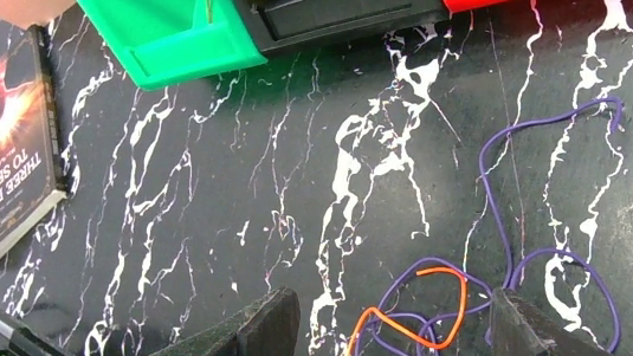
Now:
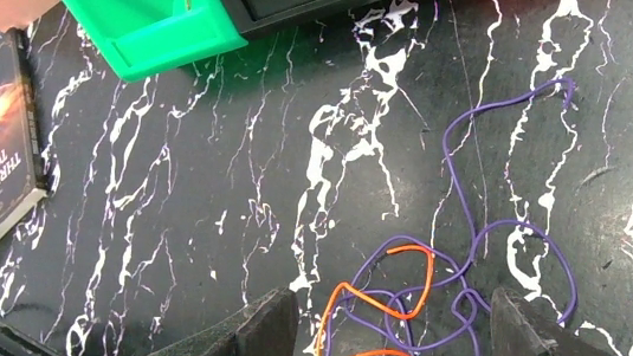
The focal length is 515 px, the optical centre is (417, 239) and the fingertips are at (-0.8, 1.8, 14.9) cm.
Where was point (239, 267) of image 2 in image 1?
[261, 281]
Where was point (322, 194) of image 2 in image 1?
[348, 209]
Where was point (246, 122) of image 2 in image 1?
[270, 130]
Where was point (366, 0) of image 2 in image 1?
[393, 26]
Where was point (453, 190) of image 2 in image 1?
[488, 210]
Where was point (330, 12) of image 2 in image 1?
[356, 36]
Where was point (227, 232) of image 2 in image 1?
[249, 243]
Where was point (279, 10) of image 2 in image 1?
[302, 30]
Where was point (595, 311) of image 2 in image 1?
out of view
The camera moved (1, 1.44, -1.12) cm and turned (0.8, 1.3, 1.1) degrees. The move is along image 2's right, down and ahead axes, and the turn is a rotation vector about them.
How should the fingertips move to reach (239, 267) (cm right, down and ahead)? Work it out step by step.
Match in image 1: (261, 281)
Lens distortion: small
Corrected for the turn = (261, 281) rotated by (-0.8, -1.3, -1.1) degrees = (249, 292)
Parallax in y = 292 - 267 = 25 px
Pixels from centre = 292 - 239 = 53 px
Depth = (focal length × move down - pixels from centre × move ahead) / parallax = (515 × 1.44 - 53 × (-1.12)) / 25 = (741.6 - (-59.36)) / 25 = 800.96 / 25 = 32.0 cm
Right of the camera = (x - centre x) × depth / focal length = (239 - 417) × 32.0 / 515 = -11.1 cm
Down from the camera = (y - centre y) × depth / focal length = (267 - 239) × 32.0 / 515 = 1.7 cm
Offset = (right, down, depth) - fingertips = (-11.1, 1.7, 32.0) - (-0.8, 1.8, 14.9) = (-10.3, -0.1, 17.1) cm
Between the fingers? no
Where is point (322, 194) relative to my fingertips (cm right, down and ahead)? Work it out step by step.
Match in image 1: (348, 209)
Lens distortion: small
Corrected for the turn = (348, 209) rotated by (-0.8, -1.3, -1.1) degrees = (336, 218)
Parallax in y = 218 - 194 = 24 px
Pixels from centre = 218 - 239 = -21 px
Depth = (focal length × move down - pixels from centre × move ahead) / parallax = (515 × 1.44 - (-21) × (-1.12)) / 24 = (741.6 - 23.52) / 24 = 718.08 / 24 = 29.9 cm
Right of the camera = (x - centre x) × depth / focal length = (322 - 417) × 29.9 / 515 = -5.5 cm
Down from the camera = (y - centre y) × depth / focal length = (194 - 239) × 29.9 / 515 = -2.6 cm
Offset = (right, down, depth) - fingertips = (-5.5, -2.6, 29.9) - (-0.8, 1.8, 14.9) = (-4.7, -4.4, 15.0) cm
Between the fingers? no
